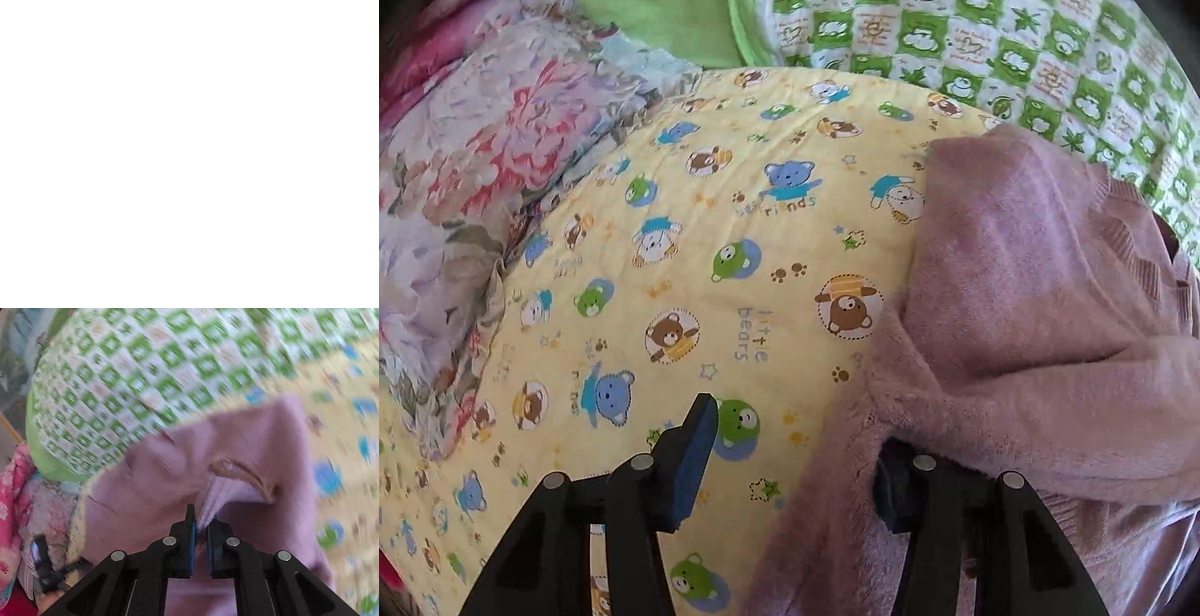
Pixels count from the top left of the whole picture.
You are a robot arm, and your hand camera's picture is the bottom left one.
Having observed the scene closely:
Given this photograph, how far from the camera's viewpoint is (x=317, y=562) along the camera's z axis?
8.8 cm

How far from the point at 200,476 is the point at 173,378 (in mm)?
179

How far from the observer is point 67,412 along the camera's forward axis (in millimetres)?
326

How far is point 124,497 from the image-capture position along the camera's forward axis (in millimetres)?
303

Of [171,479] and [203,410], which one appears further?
[203,410]

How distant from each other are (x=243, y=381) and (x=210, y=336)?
0.312 feet

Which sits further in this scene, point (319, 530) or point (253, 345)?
point (253, 345)

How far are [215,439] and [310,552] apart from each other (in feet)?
0.613

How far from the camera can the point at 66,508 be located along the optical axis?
51.7 centimetres

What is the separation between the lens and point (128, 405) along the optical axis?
31.7cm

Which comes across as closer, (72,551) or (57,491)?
(72,551)

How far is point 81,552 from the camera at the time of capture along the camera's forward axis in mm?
367

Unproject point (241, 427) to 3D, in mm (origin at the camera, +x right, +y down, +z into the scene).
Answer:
(67, -45, 207)

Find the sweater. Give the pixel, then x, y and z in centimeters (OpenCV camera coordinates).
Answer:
(255, 437), at (7.5, -2.8, 17.9)

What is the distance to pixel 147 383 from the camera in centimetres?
27.8

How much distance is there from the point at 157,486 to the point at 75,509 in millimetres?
492

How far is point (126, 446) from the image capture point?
40.7cm

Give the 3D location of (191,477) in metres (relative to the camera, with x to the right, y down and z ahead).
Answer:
(0.002, 0.021, 0.227)
